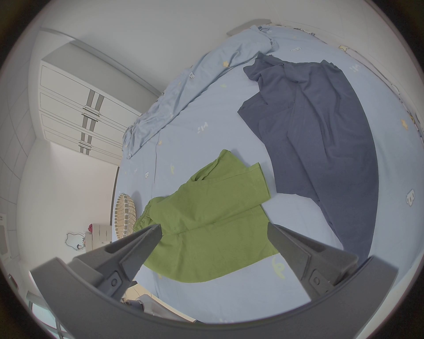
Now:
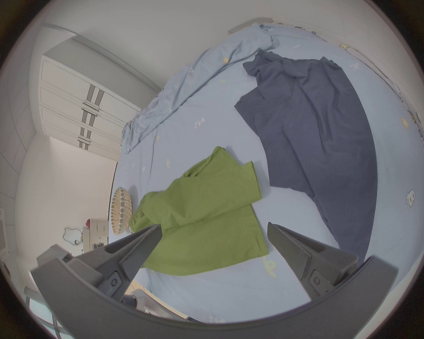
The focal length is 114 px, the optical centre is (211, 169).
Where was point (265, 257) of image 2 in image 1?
[274, 259]
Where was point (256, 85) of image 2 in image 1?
[258, 90]
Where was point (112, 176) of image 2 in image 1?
[114, 181]
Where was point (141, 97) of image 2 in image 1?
[141, 101]
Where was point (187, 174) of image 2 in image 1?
[194, 178]
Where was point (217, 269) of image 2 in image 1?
[226, 273]
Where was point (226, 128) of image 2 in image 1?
[230, 134]
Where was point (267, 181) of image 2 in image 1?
[274, 184]
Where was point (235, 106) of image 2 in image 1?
[238, 111]
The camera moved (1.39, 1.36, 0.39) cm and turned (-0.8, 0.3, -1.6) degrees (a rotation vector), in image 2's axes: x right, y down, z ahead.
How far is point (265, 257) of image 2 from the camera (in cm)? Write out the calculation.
Match in image 1: (274, 259)
Lens distortion: too large to triangulate
Estimated depth ~ 17.4 cm
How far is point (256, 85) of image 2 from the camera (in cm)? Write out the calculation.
Match in image 1: (258, 90)
Lens distortion: too large to triangulate
Estimated depth ~ 30.8 cm
